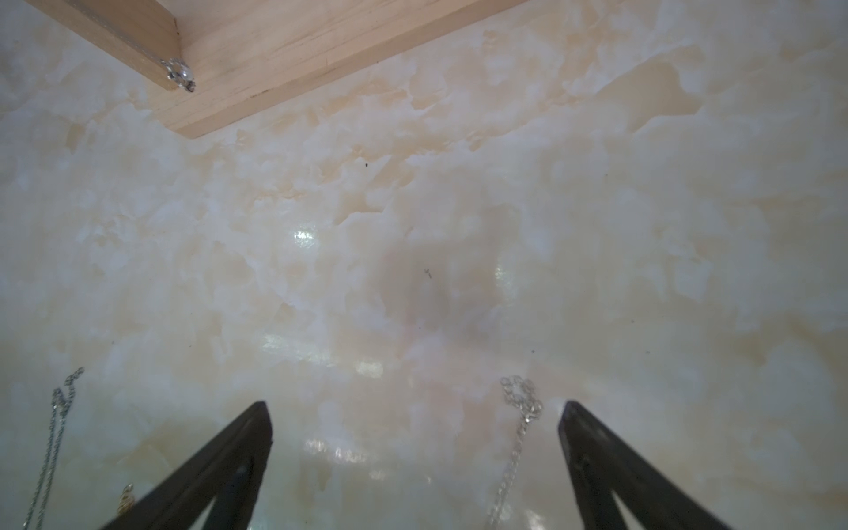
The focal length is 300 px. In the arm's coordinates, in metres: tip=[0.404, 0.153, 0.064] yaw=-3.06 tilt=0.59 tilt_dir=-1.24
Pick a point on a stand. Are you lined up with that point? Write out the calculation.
Stand: at (284, 50)
Where the gripper would land: (433, 376)
Offset right in the image ≈ -0.078 m
Offset up in the image ≈ 0.158 m
Image right, in the arm's axes = (cos(yaw), sin(yaw)) = (cos(-3.06), sin(-3.06)) = (-0.997, -0.082)
Image up, in the arm's axes = (-sin(yaw), cos(yaw)) = (0.082, -0.997)
Move = offset right × image right + offset up × image up = -0.078 × (-0.997, -0.082) + 0.158 × (0.082, -0.997) = (0.091, -0.151) m
New position = tip + move = (0.404, 0.153) + (0.091, -0.151) = (0.495, 0.002) m
Length of the move = √(0.091² + (-0.151)²) = 0.176 m
Lined up (within 0.02 m)? 0.176 ≥ 0.02, so no
